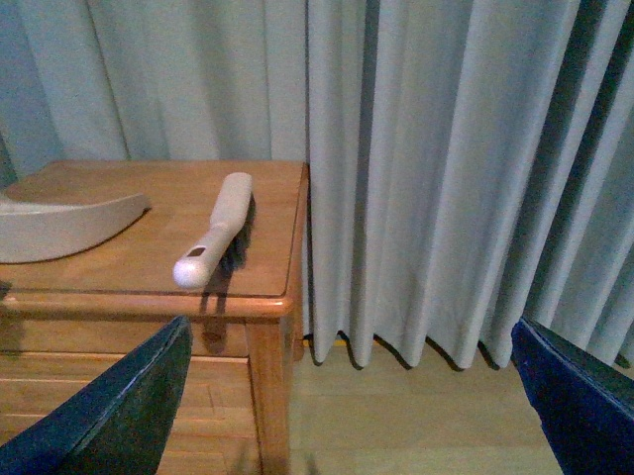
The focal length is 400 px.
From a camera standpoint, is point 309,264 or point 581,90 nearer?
point 581,90

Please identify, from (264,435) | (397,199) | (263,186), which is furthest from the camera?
(397,199)

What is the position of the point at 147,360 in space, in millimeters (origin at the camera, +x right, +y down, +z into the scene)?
(-35, 24, 81)

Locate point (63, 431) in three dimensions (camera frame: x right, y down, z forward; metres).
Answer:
(-0.041, 0.031, 0.063)

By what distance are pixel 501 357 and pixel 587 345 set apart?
19.5cm

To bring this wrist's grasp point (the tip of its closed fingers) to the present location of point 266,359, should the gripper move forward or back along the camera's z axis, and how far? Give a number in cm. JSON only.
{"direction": "forward", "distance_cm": 33.9}

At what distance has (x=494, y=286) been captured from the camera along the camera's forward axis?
2.831 feet

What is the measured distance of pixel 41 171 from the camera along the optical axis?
705mm

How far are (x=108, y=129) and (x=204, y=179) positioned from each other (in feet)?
0.71

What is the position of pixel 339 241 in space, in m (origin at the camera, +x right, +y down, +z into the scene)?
(0.046, 0.000, 0.814)

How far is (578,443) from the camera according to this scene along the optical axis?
0.259ft

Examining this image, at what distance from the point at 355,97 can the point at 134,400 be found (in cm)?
67.0

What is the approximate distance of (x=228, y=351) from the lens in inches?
17.01

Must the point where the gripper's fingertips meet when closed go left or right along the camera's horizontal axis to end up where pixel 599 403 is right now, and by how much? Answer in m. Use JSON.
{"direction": "right", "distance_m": 0.045}

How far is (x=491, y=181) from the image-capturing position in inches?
28.98

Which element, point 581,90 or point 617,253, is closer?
point 581,90

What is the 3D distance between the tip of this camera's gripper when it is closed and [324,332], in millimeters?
842

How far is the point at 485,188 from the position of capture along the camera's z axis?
0.75 metres

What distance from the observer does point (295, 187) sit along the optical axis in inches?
24.89

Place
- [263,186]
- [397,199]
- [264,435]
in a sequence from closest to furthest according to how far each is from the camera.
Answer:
[264,435] < [263,186] < [397,199]

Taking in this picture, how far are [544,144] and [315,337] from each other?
2.028 feet

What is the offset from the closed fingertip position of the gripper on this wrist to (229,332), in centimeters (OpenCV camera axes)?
(-10.0, 7.3, 31.6)

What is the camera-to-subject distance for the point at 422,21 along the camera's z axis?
2.036 ft

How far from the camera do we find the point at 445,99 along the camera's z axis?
683mm

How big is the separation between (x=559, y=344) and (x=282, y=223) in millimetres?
457

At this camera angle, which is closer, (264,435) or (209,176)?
(264,435)

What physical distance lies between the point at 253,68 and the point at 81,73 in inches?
11.26
